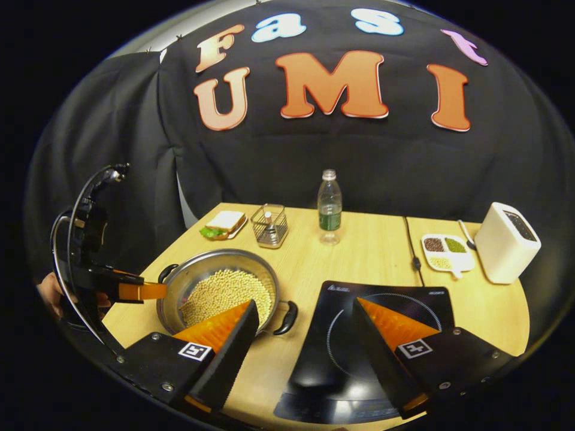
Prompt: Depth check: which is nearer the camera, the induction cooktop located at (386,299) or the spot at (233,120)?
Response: induction cooktop located at (386,299)

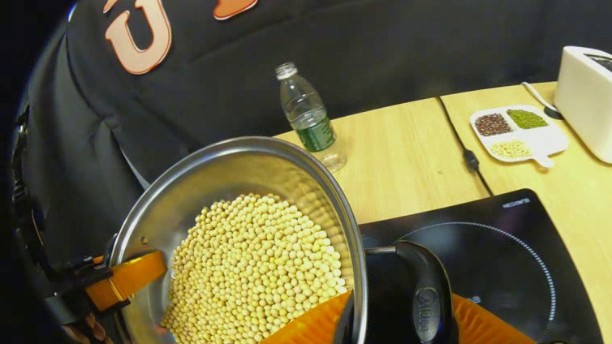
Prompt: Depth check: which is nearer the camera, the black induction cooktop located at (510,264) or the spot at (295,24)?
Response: black induction cooktop located at (510,264)

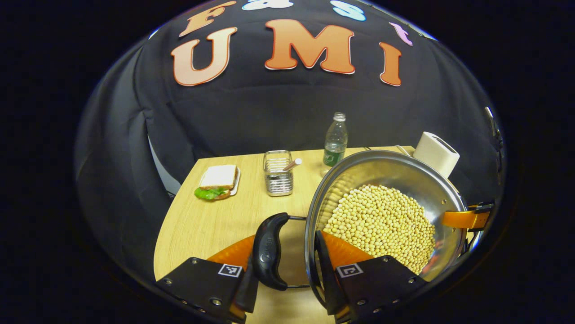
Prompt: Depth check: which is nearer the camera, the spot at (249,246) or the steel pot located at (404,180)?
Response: spot at (249,246)

